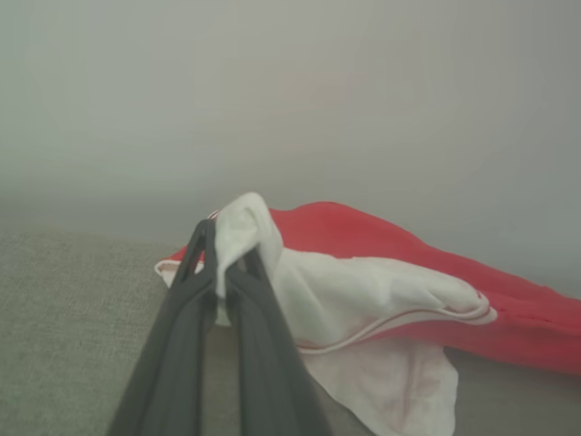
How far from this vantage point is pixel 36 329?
0.166 meters

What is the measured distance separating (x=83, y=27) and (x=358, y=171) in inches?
12.43

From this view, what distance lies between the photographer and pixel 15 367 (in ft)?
0.485

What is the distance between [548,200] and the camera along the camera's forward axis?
44.9 cm

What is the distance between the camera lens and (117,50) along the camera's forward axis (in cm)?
28.1

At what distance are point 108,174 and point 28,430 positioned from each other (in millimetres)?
291

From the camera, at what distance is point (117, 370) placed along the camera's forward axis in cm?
16.8

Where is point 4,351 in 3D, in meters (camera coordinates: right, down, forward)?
(-0.148, 0.071, 0.151)

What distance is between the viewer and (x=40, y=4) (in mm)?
248

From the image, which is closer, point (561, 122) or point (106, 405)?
point (106, 405)

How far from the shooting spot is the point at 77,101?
30.6 cm

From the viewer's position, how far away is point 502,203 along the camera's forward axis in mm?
446

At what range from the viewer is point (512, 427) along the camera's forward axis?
23.3 cm

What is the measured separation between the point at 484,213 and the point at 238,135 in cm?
32.3

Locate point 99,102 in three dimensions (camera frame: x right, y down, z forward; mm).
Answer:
(-194, -119, 309)

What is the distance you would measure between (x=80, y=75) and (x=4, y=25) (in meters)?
0.077

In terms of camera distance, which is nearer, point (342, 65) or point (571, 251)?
point (342, 65)

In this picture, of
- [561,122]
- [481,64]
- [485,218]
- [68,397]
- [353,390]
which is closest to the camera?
[68,397]

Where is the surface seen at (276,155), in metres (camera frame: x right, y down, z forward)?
(-0.016, -0.070, 0.368)

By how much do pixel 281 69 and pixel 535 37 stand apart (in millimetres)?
230

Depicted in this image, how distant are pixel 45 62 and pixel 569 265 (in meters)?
0.722

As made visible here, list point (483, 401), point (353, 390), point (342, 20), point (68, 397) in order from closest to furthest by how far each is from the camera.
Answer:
1. point (68, 397)
2. point (353, 390)
3. point (483, 401)
4. point (342, 20)

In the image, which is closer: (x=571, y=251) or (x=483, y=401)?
(x=483, y=401)
